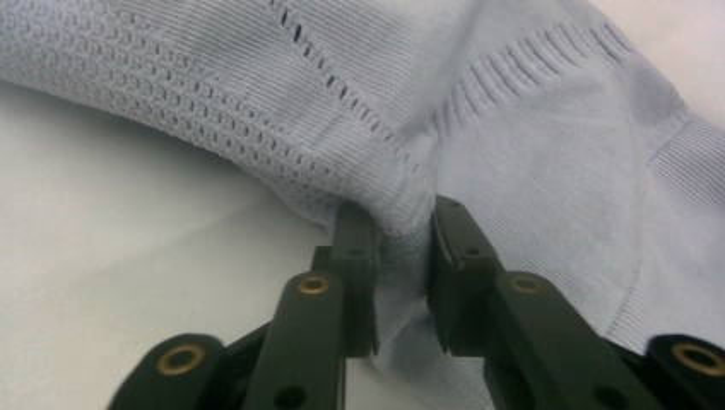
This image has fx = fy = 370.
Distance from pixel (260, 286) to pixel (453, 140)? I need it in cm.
7.8 centimetres

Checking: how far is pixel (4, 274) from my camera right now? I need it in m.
0.093 metres

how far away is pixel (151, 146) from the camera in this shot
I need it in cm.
11.8 centimetres

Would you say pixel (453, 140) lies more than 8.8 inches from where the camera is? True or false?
false

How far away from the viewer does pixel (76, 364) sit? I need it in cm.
9.1 centimetres

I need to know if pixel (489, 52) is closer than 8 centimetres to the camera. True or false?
false

